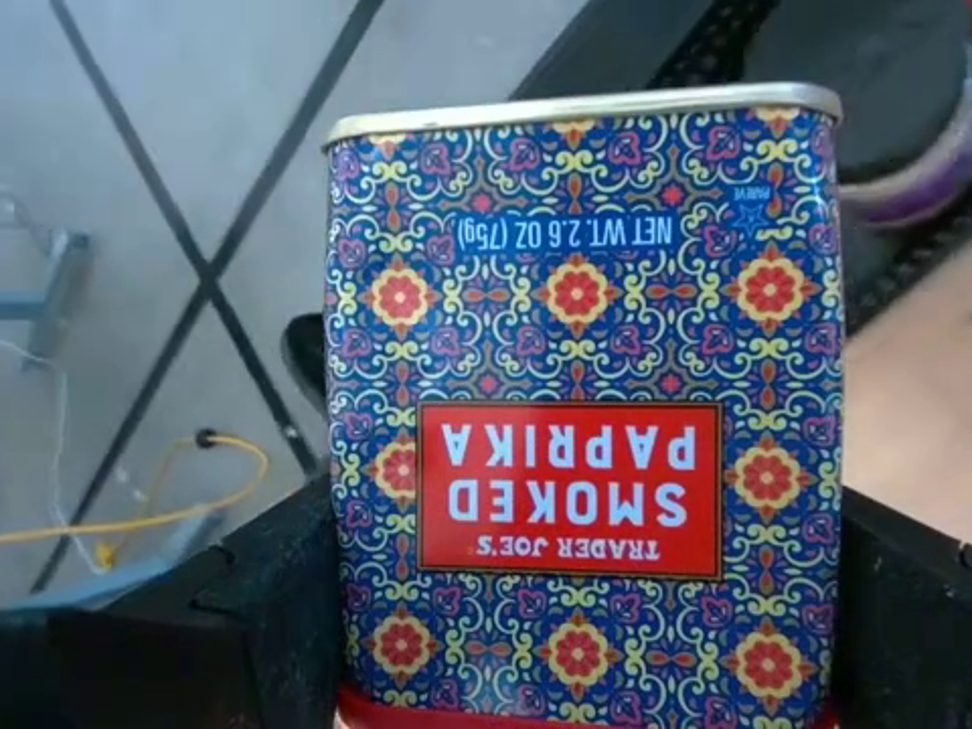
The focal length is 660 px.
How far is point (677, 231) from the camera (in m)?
0.075
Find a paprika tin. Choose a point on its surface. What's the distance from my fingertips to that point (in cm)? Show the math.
Where the fingertips would meet: at (566, 485), depth ~ 11.0 cm
Paprika tin: at (586, 408), depth ~ 7.8 cm
Forward = object depth - fingertip depth = 7.8 - 11.0 = -3.2 cm
Right of the fingertips ~ -0.1 cm
Down from the fingertips ~ -1.5 cm
Total distance = sqrt(forward**2 + right**2 + down**2) = sqrt((-3.2)**2 + (-0.1)**2 + (-1.5)**2) = 3.5 cm
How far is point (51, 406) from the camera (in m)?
2.594
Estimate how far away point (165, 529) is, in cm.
215.9
